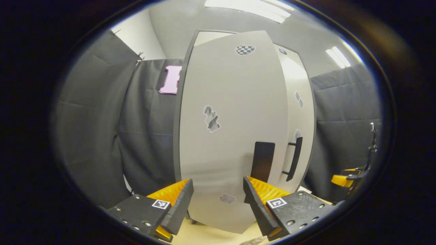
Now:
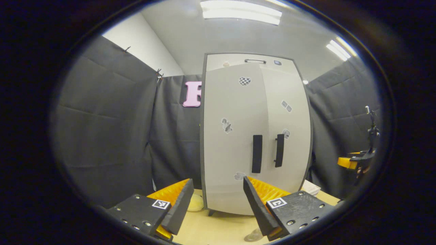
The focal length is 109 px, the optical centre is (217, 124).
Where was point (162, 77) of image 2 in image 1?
[142, 60]
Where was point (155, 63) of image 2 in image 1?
[138, 46]
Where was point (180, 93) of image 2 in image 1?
[158, 78]
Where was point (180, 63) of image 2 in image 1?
[165, 47]
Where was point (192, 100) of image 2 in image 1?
[170, 86]
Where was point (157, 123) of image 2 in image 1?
[128, 112]
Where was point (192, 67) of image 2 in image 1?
[176, 51]
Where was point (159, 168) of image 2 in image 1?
[130, 166]
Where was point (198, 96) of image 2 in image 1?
[177, 81]
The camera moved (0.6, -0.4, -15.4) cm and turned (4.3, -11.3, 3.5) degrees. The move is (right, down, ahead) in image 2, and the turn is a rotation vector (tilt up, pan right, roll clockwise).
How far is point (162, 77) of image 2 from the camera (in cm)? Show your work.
Same point in image 1: (142, 60)
Lens distortion: too large to triangulate
Depth ≈ 112.4 cm
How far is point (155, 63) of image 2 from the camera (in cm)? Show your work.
Same point in image 1: (138, 46)
Lens distortion: too large to triangulate
Depth ≈ 142.5 cm
